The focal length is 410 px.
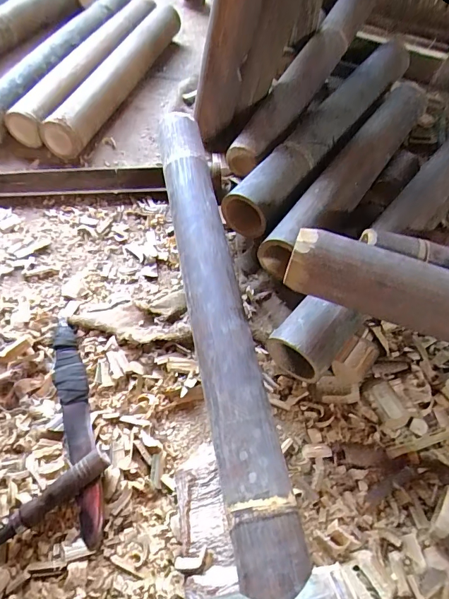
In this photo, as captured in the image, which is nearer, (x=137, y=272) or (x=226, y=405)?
(x=226, y=405)

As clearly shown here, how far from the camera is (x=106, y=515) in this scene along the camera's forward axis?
17.36 inches

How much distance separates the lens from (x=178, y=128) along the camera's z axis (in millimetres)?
604

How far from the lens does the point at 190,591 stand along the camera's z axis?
373 millimetres

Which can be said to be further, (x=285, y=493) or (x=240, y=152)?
(x=240, y=152)

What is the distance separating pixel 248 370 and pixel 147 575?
234 millimetres

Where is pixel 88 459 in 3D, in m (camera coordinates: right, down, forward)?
(-0.148, 0.175, 0.445)

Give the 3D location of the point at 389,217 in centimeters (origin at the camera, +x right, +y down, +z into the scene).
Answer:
(24.2, -12.0, 59.7)

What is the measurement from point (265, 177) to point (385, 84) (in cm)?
41.5

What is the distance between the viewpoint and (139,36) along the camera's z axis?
35.13 inches

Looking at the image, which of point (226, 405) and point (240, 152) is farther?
point (240, 152)

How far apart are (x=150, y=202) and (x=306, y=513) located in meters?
0.515

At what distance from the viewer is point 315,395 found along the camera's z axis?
0.519 m

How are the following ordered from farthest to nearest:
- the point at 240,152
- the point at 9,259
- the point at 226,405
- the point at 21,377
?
the point at 240,152
the point at 9,259
the point at 21,377
the point at 226,405

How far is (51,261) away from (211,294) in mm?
297

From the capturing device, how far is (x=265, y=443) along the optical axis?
379 mm

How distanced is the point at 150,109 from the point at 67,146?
0.670 feet

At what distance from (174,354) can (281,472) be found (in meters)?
0.225

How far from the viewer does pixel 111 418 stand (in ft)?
1.642

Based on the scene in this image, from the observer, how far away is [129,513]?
17.62 inches

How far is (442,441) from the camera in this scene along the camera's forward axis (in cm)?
48.7

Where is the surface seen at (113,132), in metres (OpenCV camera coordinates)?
(-0.215, -0.323, 0.787)

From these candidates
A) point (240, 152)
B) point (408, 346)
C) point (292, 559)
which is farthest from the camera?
point (240, 152)
